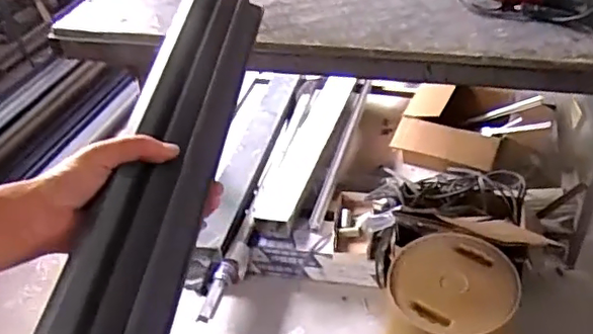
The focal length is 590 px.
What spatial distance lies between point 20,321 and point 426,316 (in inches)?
44.51

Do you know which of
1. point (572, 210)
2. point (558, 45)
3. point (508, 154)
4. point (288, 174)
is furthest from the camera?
point (288, 174)

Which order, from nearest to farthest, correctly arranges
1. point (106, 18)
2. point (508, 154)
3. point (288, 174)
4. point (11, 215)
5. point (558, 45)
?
1. point (11, 215)
2. point (558, 45)
3. point (106, 18)
4. point (508, 154)
5. point (288, 174)

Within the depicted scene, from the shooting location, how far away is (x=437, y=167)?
186.4cm

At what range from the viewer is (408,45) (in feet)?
3.464

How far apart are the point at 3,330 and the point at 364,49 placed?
4.039ft

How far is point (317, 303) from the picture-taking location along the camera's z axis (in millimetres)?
1589

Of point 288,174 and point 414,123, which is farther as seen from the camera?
point 288,174

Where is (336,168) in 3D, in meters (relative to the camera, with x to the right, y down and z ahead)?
(0.126, 0.005, 1.834)

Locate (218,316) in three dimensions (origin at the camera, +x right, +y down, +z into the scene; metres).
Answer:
(-0.204, 0.397, 1.607)

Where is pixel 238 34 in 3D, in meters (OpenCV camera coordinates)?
(-0.061, -0.142, 0.646)

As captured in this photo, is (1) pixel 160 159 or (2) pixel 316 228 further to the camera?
(2) pixel 316 228

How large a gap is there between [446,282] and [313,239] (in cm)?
50.4

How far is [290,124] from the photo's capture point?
1989 millimetres

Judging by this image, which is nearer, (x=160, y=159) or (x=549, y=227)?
(x=160, y=159)

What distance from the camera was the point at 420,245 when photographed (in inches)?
50.26

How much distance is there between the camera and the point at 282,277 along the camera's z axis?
1690 millimetres

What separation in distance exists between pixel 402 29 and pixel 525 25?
0.785ft

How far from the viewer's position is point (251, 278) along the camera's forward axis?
1.680m

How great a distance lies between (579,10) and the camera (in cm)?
101.8

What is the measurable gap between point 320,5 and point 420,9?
211 millimetres

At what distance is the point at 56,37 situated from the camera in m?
1.295

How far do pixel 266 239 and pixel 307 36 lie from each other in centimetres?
67.3
